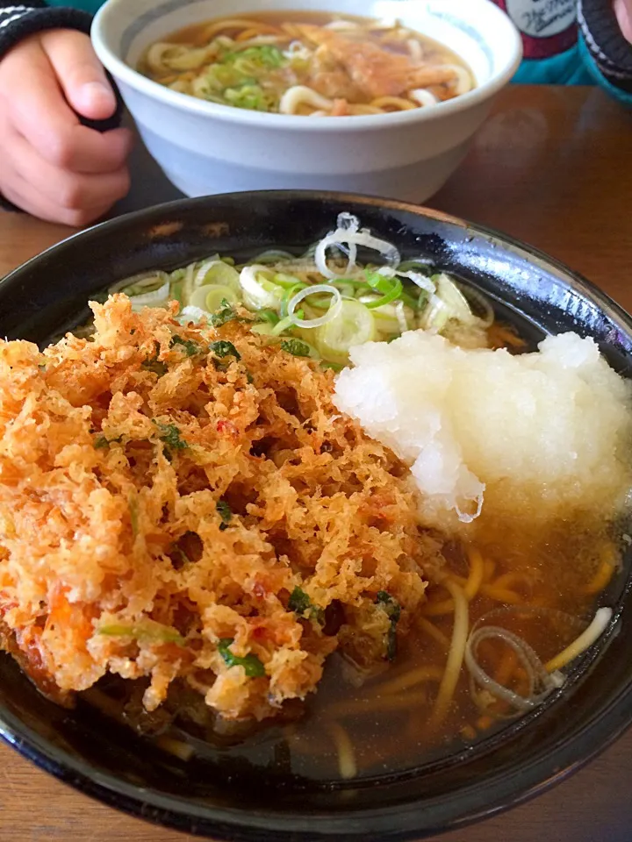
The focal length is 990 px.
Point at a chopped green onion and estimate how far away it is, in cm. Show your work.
Pixel: (143, 631)
Edge pixels: (97, 628), (183, 638)
Apparent size = sqrt((183 - 97)^2 + (638 - 628)^2) = 87 px
Physical size ≈ 2.5 cm
Depth = focal length * physical size / apparent size = 990 * 2.5 / 87 = 28.4 cm
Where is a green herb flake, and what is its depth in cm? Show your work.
Pixel: (392, 617)
Edge pixels: (385, 590), (393, 659)
Apparent size = sqrt((393 - 385)^2 + (659 - 590)^2) = 69 px
Physical size ≈ 2.2 cm
Depth = focal length * physical size / apparent size = 990 * 2.2 / 69 = 31.6 cm
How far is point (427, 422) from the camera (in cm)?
34.9
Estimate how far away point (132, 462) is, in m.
0.315
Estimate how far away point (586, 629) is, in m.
0.321
